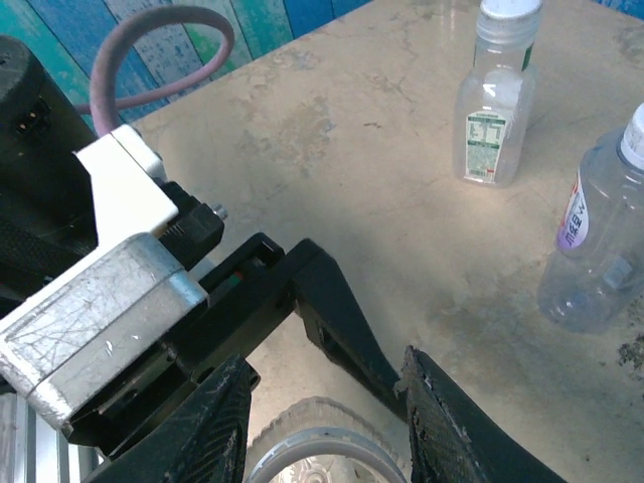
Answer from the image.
**Question:** Which sits closer to the camera, the purple label near (575, 222) or the green label near (484, 144), in this frame?
A. the green label B. the purple label
**Answer:** B

**Question:** Would you mind estimating how wide the green label near (484, 144) is?
A. 2.9 centimetres B. 1.7 centimetres C. 1.0 centimetres D. 4.9 centimetres
**Answer:** A

**Question:** Give me the direct distance from the purple label near (575, 222) to the green label near (484, 144).
A. 5.3 centimetres B. 8.8 centimetres C. 3.1 centimetres D. 14.9 centimetres
**Answer:** D

